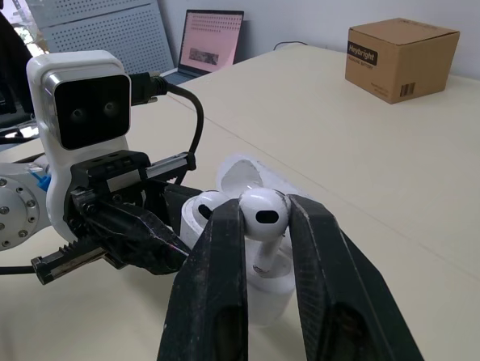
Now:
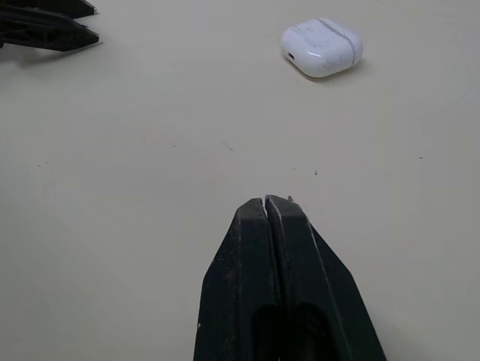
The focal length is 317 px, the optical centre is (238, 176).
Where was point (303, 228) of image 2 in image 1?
on the gripper
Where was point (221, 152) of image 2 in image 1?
out of view
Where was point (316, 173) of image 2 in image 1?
out of view
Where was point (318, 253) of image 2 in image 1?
on the gripper
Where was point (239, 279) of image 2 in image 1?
on the gripper
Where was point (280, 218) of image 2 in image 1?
on the gripper
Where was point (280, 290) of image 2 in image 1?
on the gripper
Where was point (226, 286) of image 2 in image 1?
on the gripper
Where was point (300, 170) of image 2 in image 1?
out of view
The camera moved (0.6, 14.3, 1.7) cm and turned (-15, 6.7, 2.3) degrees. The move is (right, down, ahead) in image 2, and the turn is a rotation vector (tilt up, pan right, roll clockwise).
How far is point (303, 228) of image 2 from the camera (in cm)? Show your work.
Same point in image 1: it moves with the camera, so can't triangulate
Estimated depth ≈ 7.3 cm
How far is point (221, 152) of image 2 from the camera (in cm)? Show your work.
Same point in image 1: out of view, so can't triangulate
Estimated depth ≈ 19.2 cm
